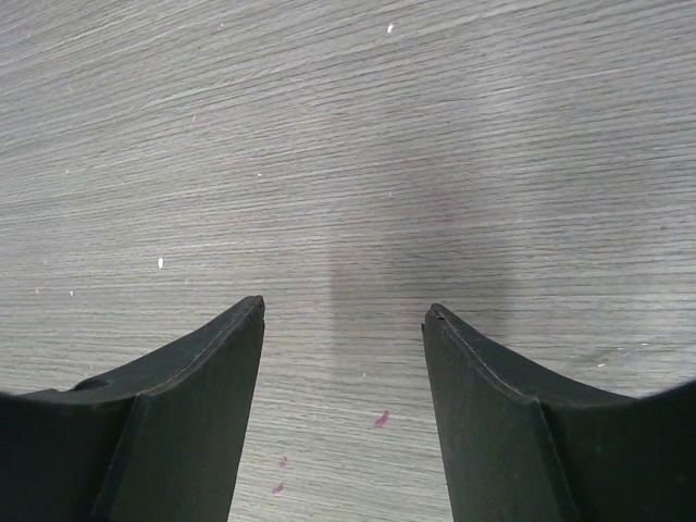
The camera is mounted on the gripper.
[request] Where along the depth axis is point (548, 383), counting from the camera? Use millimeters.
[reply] It's about 79 millimeters away.
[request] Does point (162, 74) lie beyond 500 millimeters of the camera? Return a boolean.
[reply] false
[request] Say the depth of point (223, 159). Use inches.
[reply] About 8.8 inches.
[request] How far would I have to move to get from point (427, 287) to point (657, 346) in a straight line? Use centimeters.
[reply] Looks like 8.7 centimeters.
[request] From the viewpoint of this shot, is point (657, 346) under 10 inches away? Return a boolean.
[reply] true
